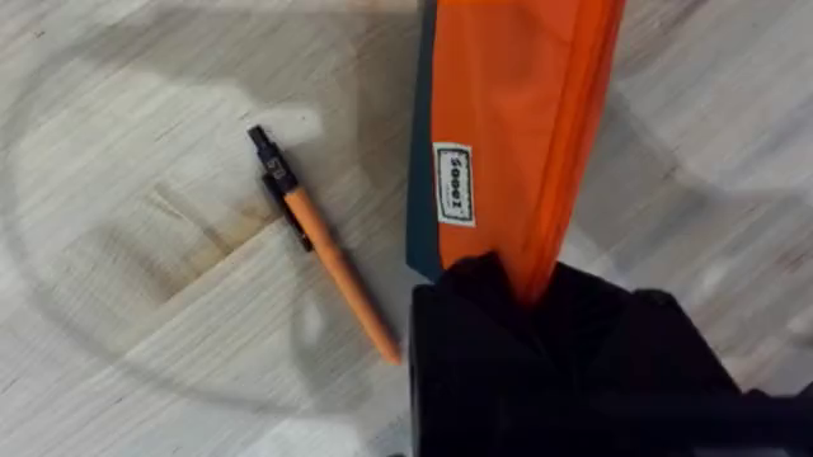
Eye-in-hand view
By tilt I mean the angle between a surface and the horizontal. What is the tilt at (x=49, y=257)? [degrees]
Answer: 0 degrees
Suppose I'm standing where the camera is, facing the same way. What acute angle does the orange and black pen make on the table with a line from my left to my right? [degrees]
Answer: 63 degrees
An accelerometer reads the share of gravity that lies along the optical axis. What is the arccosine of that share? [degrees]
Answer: 20 degrees
